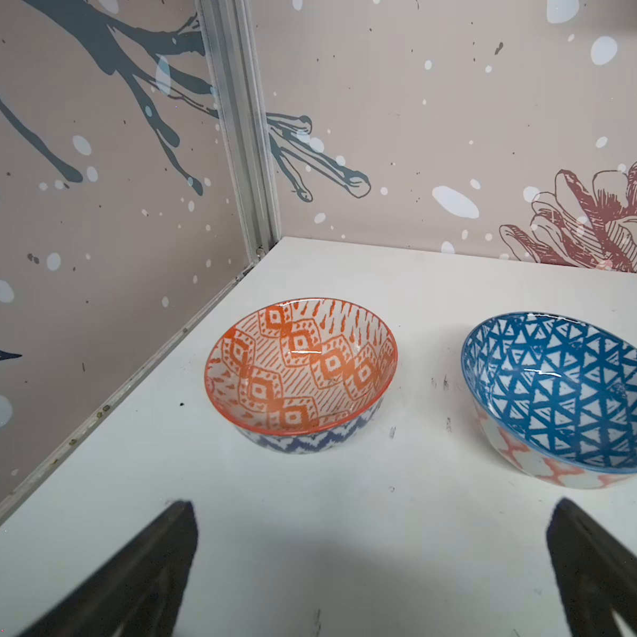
Along the tool axis, the red-orange patterned bowl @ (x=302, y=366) sits beyond the tool tip by 6.4 inches.
For the fingers to line up with the red-orange patterned bowl, the hand should shift 1.9 inches left.
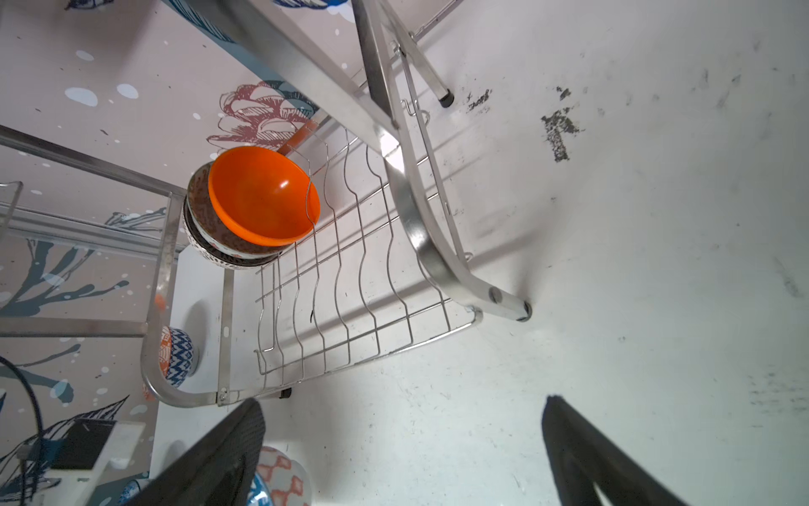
Along the tool axis, the plain orange bowl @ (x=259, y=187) sits beyond the tool tip by 10.3 inches.
For the fingers to line up with the plain orange bowl, the hand should shift 6.4 inches left.
